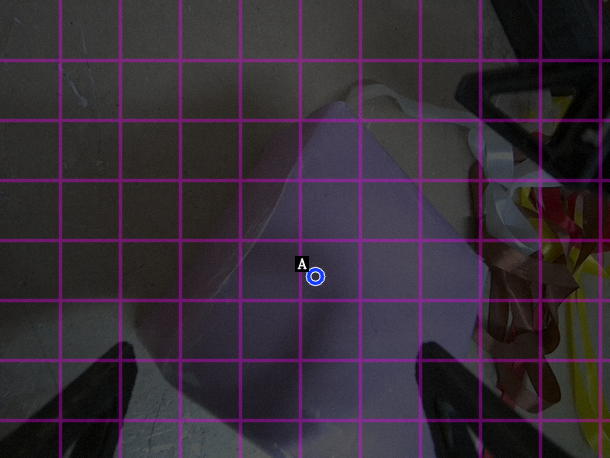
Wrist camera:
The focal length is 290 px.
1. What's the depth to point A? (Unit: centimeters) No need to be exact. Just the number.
12
